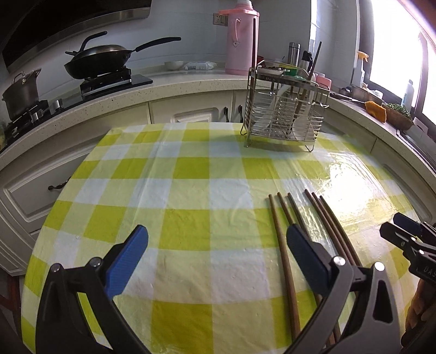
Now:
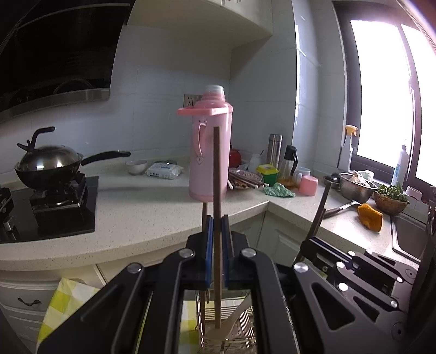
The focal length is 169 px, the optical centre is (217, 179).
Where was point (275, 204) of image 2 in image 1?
hidden
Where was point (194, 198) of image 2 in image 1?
[231, 73]
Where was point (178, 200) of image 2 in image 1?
[218, 74]
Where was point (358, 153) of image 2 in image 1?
[370, 79]
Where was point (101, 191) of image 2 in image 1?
[147, 76]
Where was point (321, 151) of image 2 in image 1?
[336, 68]
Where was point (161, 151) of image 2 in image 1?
[194, 56]
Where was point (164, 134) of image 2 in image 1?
[197, 43]
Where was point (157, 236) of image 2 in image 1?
[207, 80]
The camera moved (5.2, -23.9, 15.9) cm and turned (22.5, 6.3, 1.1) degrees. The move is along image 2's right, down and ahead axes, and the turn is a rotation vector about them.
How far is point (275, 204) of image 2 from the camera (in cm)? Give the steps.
Match in image 1: hidden, so can't triangulate
Estimated depth ≈ 56.1 cm
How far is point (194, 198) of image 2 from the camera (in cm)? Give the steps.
Match in image 1: (231, 73)
Lens distortion: too large to triangulate
Estimated depth ≈ 55.5 cm
